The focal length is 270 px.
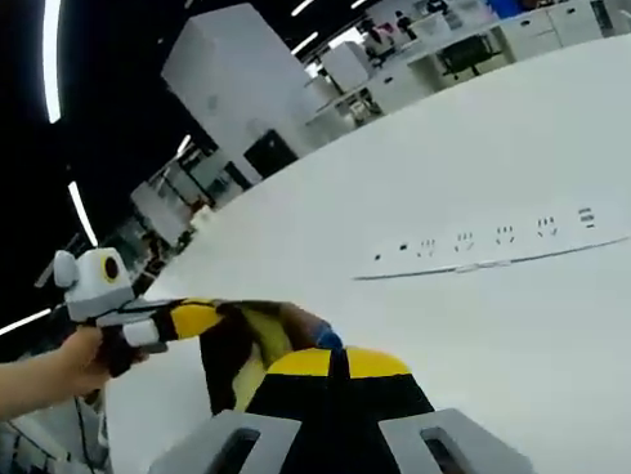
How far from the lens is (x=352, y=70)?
1.904 meters

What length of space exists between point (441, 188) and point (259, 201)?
0.746 meters

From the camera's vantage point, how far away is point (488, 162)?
0.950 feet

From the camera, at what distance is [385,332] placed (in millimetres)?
229

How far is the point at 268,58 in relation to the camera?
2.614 meters

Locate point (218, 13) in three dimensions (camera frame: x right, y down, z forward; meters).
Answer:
(-1.199, -2.527, 2.200)

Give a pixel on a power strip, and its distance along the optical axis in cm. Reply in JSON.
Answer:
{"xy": [500, 245], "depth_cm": 20.3}

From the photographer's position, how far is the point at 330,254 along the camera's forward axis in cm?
39.1

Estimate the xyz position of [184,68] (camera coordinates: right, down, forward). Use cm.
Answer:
(-160.3, -195.0, 251.5)

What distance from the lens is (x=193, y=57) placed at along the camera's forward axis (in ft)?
7.747

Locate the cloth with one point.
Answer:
[249, 356]

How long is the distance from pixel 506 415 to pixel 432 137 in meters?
0.463

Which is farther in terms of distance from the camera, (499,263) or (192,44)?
(192,44)

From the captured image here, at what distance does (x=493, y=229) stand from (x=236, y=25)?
342.9 centimetres

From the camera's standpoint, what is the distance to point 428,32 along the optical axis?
1416 millimetres

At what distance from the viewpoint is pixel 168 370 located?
0.473 m

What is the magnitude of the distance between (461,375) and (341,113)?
3561mm

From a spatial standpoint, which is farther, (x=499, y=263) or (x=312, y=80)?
(x=312, y=80)

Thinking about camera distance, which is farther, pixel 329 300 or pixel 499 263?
pixel 329 300
